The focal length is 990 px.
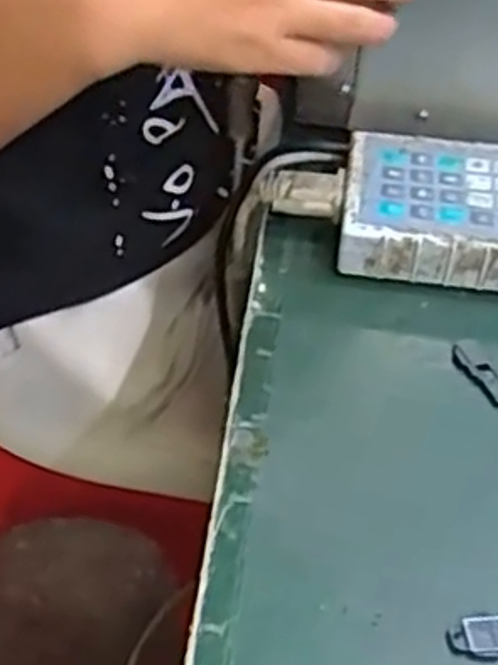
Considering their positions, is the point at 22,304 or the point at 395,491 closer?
the point at 395,491

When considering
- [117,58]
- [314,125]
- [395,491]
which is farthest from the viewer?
[314,125]

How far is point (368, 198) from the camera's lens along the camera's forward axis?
1.626ft

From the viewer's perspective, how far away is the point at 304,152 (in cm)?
54.7

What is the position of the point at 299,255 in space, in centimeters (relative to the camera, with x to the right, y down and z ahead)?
(2.5, -3.9, 50.2)

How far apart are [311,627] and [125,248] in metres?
0.353

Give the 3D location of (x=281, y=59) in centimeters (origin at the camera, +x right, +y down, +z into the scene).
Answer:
(1.5, -12.8, 47.0)

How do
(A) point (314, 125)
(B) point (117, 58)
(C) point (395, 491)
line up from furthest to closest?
1. (A) point (314, 125)
2. (B) point (117, 58)
3. (C) point (395, 491)

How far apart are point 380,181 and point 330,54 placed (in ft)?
0.224

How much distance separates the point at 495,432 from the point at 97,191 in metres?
0.321

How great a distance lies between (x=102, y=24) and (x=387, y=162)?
16.3 centimetres

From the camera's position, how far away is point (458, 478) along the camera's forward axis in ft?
1.338

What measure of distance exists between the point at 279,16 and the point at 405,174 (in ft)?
0.344

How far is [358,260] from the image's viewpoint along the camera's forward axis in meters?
0.483

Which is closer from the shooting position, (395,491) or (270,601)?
(270,601)

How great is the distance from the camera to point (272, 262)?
19.51 inches

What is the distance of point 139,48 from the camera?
0.451m

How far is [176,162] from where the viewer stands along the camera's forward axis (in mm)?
636

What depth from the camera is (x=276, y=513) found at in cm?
38.9

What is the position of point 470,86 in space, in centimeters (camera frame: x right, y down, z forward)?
(11.9, -13.3, 54.2)

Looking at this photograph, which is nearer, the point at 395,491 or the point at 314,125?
the point at 395,491

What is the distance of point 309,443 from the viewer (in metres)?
0.416

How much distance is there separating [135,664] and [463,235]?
0.568 meters
